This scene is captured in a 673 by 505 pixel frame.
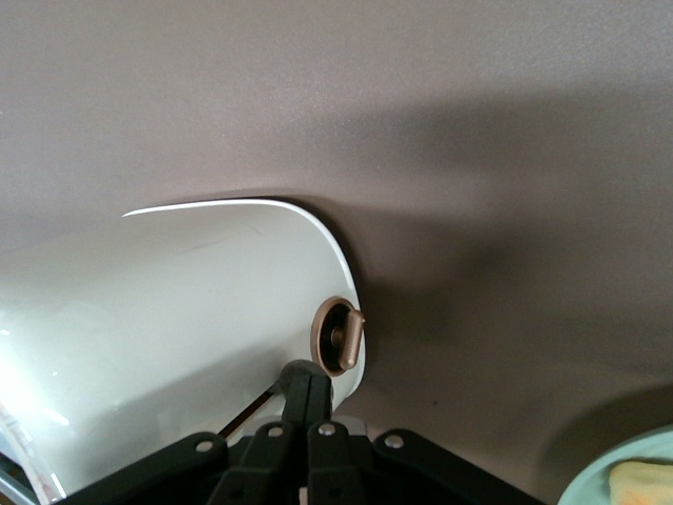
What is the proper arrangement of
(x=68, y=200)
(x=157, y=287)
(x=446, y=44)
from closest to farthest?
1. (x=157, y=287)
2. (x=446, y=44)
3. (x=68, y=200)

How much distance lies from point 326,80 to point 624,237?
0.16 meters

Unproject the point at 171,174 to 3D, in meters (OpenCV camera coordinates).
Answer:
(-0.125, -0.059, 0.298)

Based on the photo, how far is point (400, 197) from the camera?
211mm

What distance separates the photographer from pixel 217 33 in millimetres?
236

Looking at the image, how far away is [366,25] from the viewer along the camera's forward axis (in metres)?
0.19

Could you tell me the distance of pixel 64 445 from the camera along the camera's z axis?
11.7cm

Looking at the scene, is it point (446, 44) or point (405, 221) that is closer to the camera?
point (446, 44)

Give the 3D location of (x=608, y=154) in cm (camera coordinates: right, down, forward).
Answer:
(10.6, -3.9, 15.9)

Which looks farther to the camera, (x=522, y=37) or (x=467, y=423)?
(x=467, y=423)

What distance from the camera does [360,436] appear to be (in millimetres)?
108

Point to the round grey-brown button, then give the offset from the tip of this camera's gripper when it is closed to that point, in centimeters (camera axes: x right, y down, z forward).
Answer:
(340,336), offset (0.9, -1.1, 5.2)

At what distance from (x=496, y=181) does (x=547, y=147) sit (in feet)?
0.08

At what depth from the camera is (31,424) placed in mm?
117

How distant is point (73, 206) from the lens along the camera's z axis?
0.39 metres

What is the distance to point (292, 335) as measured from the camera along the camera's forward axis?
0.601 ft

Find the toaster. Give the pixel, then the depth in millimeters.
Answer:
[168, 326], 143 millimeters

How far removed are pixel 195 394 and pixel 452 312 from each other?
0.446 feet

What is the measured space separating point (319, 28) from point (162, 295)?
0.15 meters
